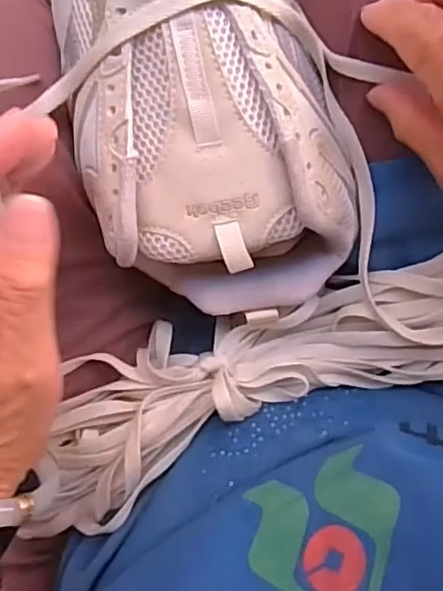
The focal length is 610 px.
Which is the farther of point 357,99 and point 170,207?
point 357,99

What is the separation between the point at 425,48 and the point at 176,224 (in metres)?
0.12

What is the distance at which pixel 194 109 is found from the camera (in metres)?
0.25

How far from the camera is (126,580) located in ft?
0.94

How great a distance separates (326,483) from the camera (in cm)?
27.3

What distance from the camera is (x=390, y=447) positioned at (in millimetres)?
271

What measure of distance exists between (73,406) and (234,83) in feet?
0.59

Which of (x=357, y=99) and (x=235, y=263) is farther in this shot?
(x=357, y=99)

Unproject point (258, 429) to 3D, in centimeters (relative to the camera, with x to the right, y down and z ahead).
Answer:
(1.8, 6.6, 32.0)

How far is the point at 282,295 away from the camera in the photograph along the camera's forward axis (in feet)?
0.97

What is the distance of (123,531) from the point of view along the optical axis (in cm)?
32.5

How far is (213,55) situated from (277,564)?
0.21m

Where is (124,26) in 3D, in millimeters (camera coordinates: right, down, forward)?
(-39, -109, 239)

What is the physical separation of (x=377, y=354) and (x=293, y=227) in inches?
4.02

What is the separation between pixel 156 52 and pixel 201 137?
0.127ft

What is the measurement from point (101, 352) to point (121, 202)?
0.10m

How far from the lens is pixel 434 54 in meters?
0.22

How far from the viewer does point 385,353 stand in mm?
331

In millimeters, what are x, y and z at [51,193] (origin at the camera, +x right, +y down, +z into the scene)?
(-77, -47, 272)

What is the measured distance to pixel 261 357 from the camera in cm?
32.8
